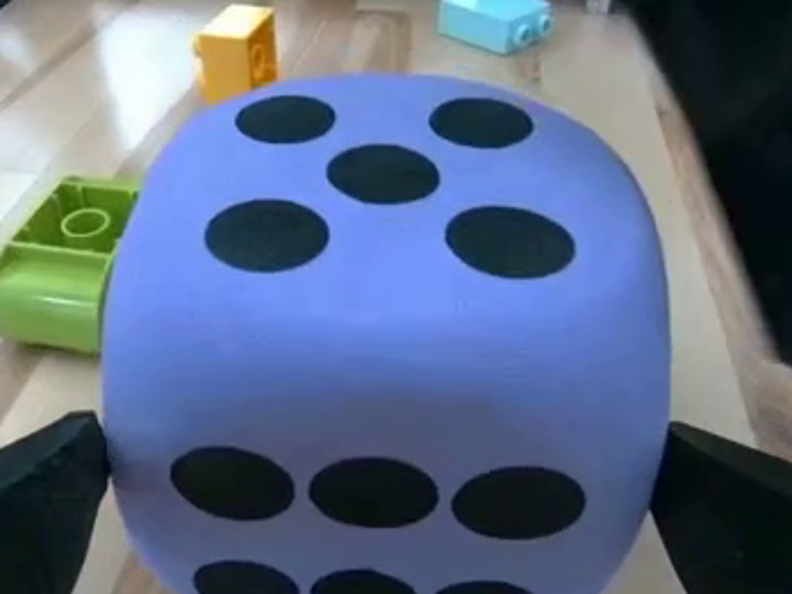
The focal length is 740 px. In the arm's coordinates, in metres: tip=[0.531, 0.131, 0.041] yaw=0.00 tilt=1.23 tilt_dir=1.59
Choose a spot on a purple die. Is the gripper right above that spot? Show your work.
Purple die: pixel (381, 353)
Where the gripper would land: (380, 447)
Offset right in the picture ≈ -0.001 m
Offset up in the picture ≈ -0.006 m, after correcting for the viewing angle (in raw pixels, the point is above the landing spot)
Picture right, in the arm's axes = (cos(yaw), sin(yaw)) = (cos(0.00), sin(0.00)) = (1.000, 0.000)
Picture up, in the arm's axes = (-sin(yaw), cos(yaw)) = (0.000, 1.000)
Move = offset right × picture right + offset up × picture up = -0.001 × (1.000, 0.000) + (-0.006) × (0.000, 1.000) = (-0.001, -0.006) m
Target = tip + move = (0.531, 0.131) + (-0.001, -0.006) = (0.530, 0.125) m
Distance to move = √((-0.001)² + (-0.006)²) = 0.006 m
Lined up (within 0.02 m)? 0.006 < 0.02, so yes
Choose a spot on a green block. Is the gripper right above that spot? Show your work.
Green block: pixel (64, 262)
Where the gripper would land: (380, 447)
Offset right in the picture ≈ -0.075 m
Offset up in the picture ≈ 0.085 m
Picture right, in the arm's axes = (cos(yaw), sin(yaw)) = (cos(0.00), sin(0.00)) = (1.000, 0.000)
Picture up, in the arm's axes = (-sin(yaw), cos(yaw)) = (0.000, 1.000)
Move = offset right × picture right + offset up × picture up = -0.075 × (1.000, 0.000) + 0.085 × (0.000, 1.000) = (-0.075, 0.085) m
Target = tip + move = (0.531, 0.131) + (-0.075, 0.085) = (0.456, 0.216) m
Distance to move = √((-0.075)² + 0.085²) = 0.113 m
Lined up (within 0.02 m)? 0.113 ≥ 0.02, so no
